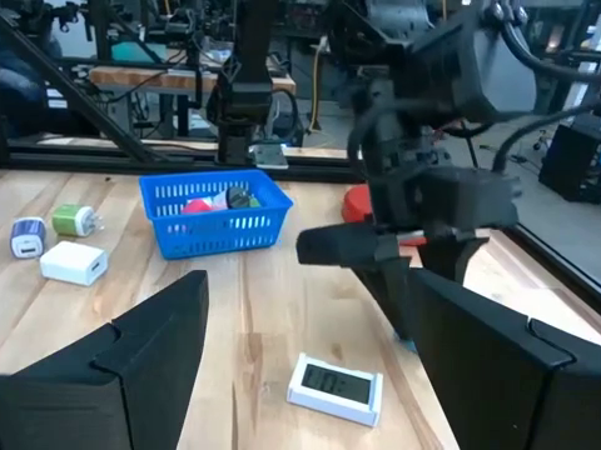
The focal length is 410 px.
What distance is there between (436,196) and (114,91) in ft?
5.109

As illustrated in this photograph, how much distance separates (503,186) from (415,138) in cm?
6.9

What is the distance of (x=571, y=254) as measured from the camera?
7.614 feet

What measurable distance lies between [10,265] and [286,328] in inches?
10.98

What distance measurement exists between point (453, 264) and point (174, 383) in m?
0.292

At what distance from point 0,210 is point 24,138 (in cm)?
26.0

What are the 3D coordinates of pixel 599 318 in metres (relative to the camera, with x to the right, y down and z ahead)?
(0.293, 0.092, 0.415)

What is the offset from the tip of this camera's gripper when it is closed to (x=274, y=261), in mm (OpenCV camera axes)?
(-33, 22, 333)

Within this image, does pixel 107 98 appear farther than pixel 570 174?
No

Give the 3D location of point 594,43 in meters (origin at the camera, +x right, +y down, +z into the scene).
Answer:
(2.515, -1.565, 3.597)

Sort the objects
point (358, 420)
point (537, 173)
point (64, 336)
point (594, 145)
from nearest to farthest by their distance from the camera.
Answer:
point (358, 420), point (64, 336), point (594, 145), point (537, 173)

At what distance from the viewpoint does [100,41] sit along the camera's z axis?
1625 mm

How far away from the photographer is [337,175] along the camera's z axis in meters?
0.670

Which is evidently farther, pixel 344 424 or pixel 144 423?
pixel 344 424

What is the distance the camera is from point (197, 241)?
0.416 m

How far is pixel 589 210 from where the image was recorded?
290.7cm

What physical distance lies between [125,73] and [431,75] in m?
1.502

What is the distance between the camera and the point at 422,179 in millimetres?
292

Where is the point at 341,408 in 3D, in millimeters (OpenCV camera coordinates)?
(27, 123, 274)

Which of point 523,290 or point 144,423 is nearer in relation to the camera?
point 144,423

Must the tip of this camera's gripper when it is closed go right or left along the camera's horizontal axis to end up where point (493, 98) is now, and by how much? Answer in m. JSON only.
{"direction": "right", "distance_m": 0.106}

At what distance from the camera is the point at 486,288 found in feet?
1.446

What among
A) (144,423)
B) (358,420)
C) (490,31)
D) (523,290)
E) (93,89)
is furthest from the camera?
(93,89)

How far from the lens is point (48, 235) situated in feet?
1.433

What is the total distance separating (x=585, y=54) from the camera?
348.1cm

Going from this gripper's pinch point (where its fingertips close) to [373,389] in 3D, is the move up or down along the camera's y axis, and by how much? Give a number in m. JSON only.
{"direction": "down", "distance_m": 0.097}

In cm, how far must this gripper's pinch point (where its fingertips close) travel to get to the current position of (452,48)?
20.5
